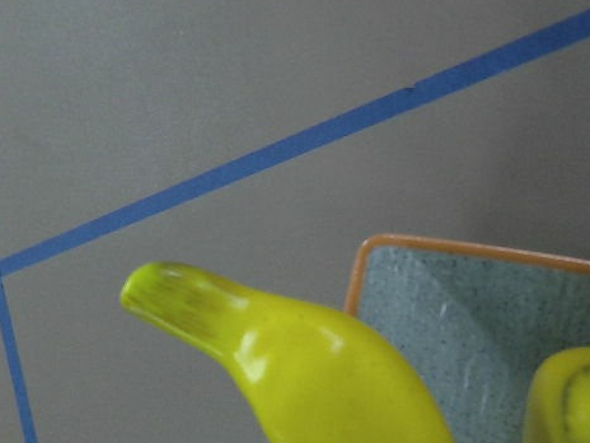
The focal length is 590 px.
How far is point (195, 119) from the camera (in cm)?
29.4
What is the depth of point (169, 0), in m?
0.298
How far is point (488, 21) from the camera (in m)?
0.238
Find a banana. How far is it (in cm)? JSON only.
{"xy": [356, 429], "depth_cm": 13.0}
